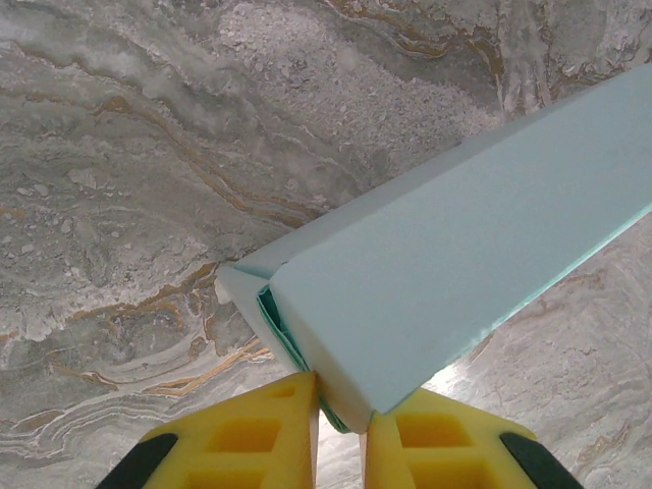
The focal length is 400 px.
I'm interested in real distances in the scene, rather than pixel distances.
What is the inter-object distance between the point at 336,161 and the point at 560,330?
0.603 feet

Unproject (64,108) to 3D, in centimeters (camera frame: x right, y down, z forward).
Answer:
(-10.9, -5.6, 16.2)

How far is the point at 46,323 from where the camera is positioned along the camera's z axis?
160 millimetres

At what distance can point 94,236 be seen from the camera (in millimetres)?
166

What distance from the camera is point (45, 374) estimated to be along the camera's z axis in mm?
159

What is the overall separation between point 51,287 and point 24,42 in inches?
3.88

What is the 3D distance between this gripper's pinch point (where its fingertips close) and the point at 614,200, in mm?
84

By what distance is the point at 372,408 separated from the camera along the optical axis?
71mm

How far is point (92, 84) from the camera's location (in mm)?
166

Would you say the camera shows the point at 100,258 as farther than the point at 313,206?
No

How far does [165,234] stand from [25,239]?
0.052 metres

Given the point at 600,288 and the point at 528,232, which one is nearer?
the point at 528,232

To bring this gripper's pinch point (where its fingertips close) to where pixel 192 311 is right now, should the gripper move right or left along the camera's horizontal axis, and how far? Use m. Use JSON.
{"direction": "left", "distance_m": 0.064}

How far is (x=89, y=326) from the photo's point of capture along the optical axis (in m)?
0.165

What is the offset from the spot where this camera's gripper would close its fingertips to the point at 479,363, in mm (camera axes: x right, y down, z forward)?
(86, 34, 141)

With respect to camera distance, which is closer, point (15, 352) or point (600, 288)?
point (15, 352)

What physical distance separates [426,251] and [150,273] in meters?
0.131

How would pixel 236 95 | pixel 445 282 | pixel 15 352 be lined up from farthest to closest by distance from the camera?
pixel 236 95
pixel 15 352
pixel 445 282

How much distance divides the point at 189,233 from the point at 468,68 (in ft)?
0.598

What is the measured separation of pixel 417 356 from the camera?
0.075m

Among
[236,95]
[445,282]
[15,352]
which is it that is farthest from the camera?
[236,95]

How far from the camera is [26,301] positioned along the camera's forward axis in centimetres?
15.7

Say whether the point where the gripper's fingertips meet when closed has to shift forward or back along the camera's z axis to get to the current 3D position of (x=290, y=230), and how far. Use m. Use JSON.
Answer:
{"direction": "forward", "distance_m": 0.102}

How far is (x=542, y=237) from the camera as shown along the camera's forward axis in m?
0.092

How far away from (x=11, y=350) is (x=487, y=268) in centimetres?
17.8

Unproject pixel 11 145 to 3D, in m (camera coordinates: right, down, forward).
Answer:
(-0.126, -0.039, 0.156)

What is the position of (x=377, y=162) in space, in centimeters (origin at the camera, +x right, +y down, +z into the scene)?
(2.5, -4.4, 21.2)
